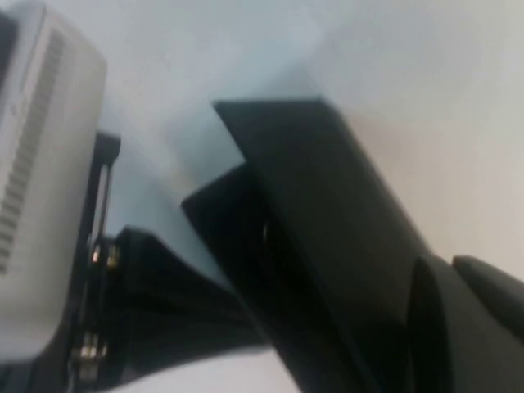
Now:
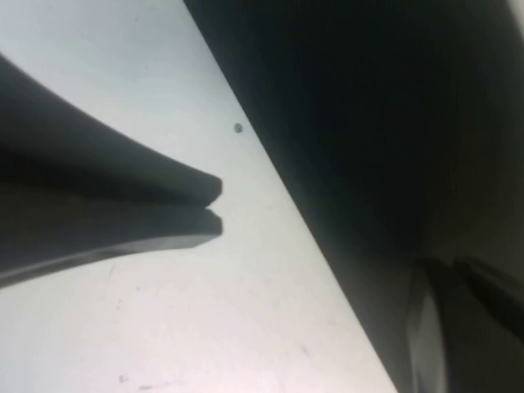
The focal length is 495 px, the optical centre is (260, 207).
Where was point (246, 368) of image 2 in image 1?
out of view
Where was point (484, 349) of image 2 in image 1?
on the gripper
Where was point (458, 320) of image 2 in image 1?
on the gripper
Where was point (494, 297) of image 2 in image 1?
on the gripper
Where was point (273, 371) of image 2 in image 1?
out of view
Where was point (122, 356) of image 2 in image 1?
out of view
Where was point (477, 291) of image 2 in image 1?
on the gripper
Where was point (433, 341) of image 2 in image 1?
on the gripper
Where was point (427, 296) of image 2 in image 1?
on the gripper
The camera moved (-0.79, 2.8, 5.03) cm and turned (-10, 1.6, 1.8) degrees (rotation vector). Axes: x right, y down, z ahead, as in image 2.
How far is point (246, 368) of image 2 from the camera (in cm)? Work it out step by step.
Same point in image 1: out of view, so can't triangulate
Depth ≈ 21.5 cm
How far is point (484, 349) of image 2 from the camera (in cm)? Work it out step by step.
Same point in image 1: it moves with the camera, so can't triangulate
Depth ≈ 6.7 cm
